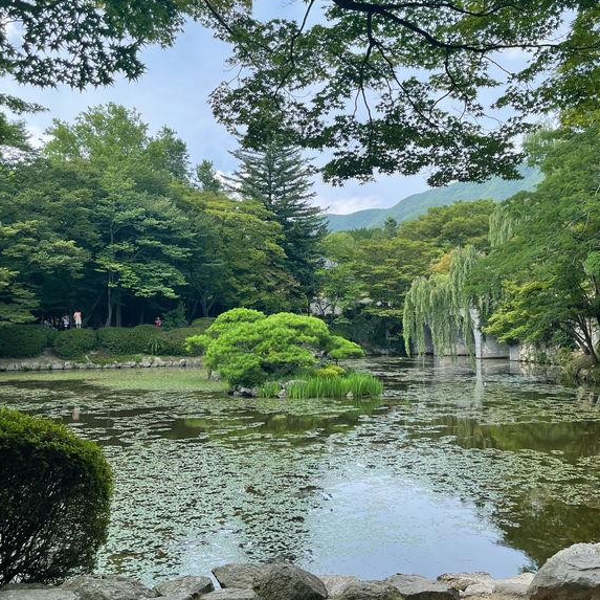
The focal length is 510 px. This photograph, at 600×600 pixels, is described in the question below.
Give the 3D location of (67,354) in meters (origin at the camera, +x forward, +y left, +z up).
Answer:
(21.10, 9.59, -2.24)

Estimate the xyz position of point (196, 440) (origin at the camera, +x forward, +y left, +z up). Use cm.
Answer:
(707, 143, -193)

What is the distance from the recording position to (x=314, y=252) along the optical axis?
3209 centimetres

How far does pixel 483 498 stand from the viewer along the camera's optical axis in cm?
465

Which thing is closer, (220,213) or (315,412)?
(315,412)

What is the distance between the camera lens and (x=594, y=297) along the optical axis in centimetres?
1243

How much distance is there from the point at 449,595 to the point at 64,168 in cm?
2483

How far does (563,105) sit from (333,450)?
4528 millimetres

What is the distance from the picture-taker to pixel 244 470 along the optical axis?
5.52 metres

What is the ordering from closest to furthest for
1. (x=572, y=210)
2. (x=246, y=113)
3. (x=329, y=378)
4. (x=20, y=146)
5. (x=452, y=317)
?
(x=246, y=113) < (x=572, y=210) < (x=329, y=378) < (x=452, y=317) < (x=20, y=146)

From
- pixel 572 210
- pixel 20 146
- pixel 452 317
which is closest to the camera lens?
pixel 572 210

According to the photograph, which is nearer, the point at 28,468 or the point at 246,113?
the point at 28,468

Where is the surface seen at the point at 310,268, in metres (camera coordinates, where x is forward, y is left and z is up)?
(31.80, -0.66, 1.97)

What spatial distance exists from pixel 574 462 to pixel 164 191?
2637cm

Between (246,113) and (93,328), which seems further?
(93,328)

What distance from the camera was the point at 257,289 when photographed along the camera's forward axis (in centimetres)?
2893

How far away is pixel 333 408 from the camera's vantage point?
978 cm

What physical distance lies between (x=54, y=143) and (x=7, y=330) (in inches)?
658

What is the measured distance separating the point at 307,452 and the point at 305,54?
4.50m

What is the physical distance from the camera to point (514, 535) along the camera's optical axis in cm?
387

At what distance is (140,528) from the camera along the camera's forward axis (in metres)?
4.01

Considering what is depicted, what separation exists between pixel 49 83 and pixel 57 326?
25.9 m

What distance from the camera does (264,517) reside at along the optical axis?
4.21 metres
